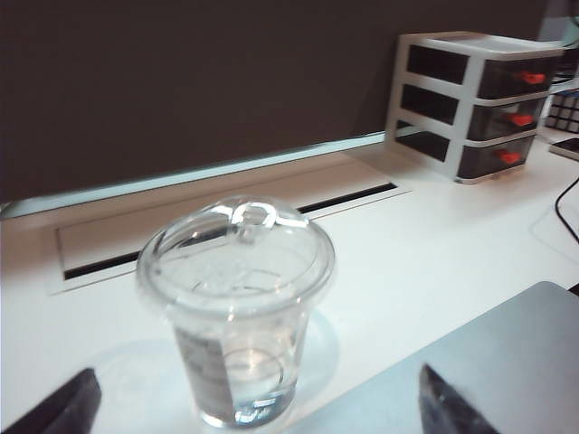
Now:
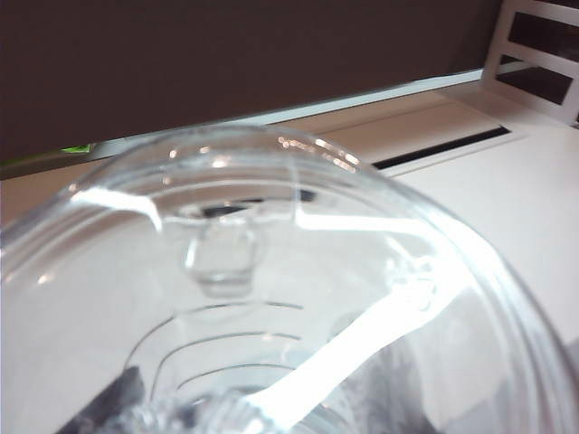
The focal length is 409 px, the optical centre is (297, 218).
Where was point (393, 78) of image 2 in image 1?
[300, 140]
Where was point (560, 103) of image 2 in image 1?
[443, 161]
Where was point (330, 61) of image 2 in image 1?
[237, 126]
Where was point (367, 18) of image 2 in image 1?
[267, 91]
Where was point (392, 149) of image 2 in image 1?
[289, 202]
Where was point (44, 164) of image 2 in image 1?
out of view
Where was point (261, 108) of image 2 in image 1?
[173, 166]
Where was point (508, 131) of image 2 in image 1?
[395, 187]
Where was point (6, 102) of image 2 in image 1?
out of view
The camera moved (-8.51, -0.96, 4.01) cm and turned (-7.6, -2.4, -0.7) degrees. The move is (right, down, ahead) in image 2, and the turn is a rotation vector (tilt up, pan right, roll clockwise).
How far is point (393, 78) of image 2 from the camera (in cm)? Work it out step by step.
Match in image 1: (300, 140)
Lens distortion: small
Corrected for the turn = (300, 140) rotated by (7.6, 2.4, 0.7) degrees = (319, 82)
Disparity in x = 319 - 393 = -74 px
Pixels from centre = 319 - 297 = 22 px
Depth = (focal length * move right - pixels from centre * move ahead) / disparity = (409 * (-8.51) - 22 * 4.01) / (-74) = (-3480.59 - 88.22) / (-74) = -3568.81 / (-74) = 48.2 cm
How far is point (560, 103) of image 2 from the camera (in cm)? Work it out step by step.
Match in image 1: (443, 161)
Lens distortion: small
Corrected for the turn = (443, 161) rotated by (7.6, 2.4, 0.7) degrees = (468, 105)
Disparity in x = 468 - 560 = -92 px
Pixels from centre = 468 - 297 = 171 px
Depth = (focal length * move right - pixels from centre * move ahead) / disparity = (409 * (-8.51) - 171 * 4.01) / (-92) = (-3480.59 - 685.71) / (-92) = -4166.3 / (-92) = 45.3 cm
